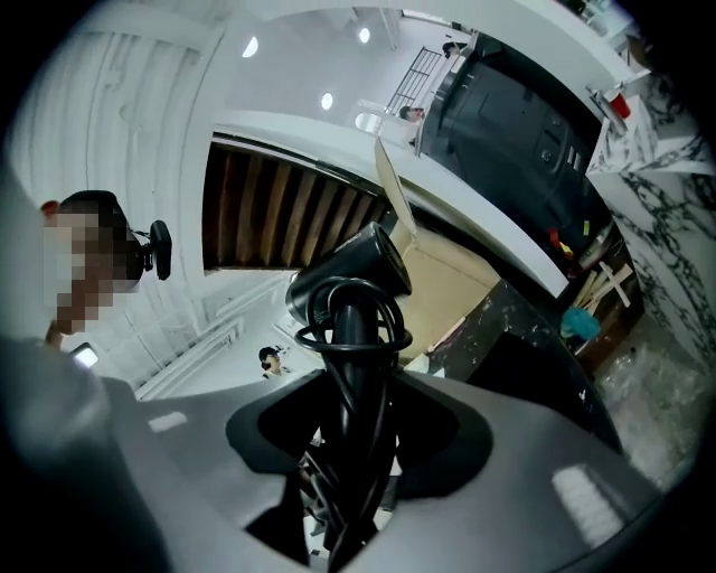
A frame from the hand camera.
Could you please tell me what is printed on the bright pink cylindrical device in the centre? The device is black, not pink.
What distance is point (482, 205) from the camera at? about 501 millimetres
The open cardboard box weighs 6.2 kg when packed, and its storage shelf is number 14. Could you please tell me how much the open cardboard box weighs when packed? The open cardboard box weighs 6.2 kg when packed.
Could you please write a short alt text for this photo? A fisheye view of an indoor workspace with a cable-wrapped black device in the middle and people in the background.
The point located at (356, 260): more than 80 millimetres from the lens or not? yes
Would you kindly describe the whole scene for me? This is a distorted wide-angle view of an indoor space with white walls and ceiling, bright lights and a few people. A black cylindrical device with a cable wound around its support stands in the centre, above a grey structure. Behind it are an open cardboard box, a large dark case-like object and surfaces with a black-and-white marbled pattern.
